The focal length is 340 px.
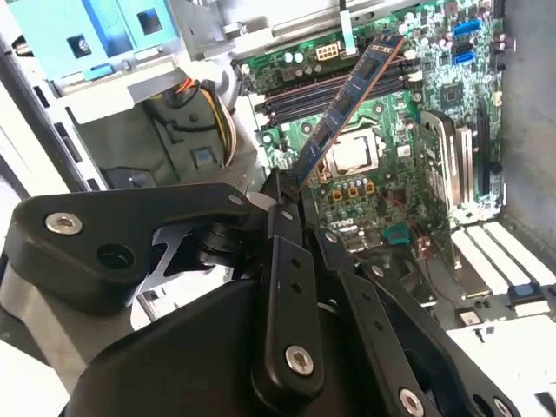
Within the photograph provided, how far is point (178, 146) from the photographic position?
15.10 inches

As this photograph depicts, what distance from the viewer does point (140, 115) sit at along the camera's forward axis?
1.121 ft

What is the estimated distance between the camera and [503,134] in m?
0.356

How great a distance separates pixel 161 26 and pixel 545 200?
1.163ft

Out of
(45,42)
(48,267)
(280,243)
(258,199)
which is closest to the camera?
(48,267)

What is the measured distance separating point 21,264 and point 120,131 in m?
0.247

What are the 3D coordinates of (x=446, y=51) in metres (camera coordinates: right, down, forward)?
(0.160, -0.148, 0.323)

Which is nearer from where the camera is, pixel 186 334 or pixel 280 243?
pixel 186 334

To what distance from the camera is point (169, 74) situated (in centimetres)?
28.1

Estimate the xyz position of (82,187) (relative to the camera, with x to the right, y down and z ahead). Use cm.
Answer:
(-13.1, -1.4, 23.0)

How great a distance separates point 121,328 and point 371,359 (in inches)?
2.00

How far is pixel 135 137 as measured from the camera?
1.040 ft

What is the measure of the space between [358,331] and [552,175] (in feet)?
1.053

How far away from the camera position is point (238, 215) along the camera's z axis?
105mm

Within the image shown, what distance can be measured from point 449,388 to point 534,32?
31.9 centimetres

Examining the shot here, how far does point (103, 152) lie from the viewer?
24.3 centimetres

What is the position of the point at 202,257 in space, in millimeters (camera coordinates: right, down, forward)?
(-23, 15, 106)

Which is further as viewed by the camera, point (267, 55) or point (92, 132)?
point (267, 55)

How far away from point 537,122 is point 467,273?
0.152 m

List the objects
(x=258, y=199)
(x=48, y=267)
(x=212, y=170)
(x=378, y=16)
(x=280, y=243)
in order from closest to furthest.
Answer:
(x=48, y=267), (x=280, y=243), (x=258, y=199), (x=378, y=16), (x=212, y=170)

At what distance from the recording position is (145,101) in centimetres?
35.9

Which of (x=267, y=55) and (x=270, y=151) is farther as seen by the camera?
(x=270, y=151)

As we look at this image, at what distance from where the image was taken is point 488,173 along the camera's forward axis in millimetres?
373
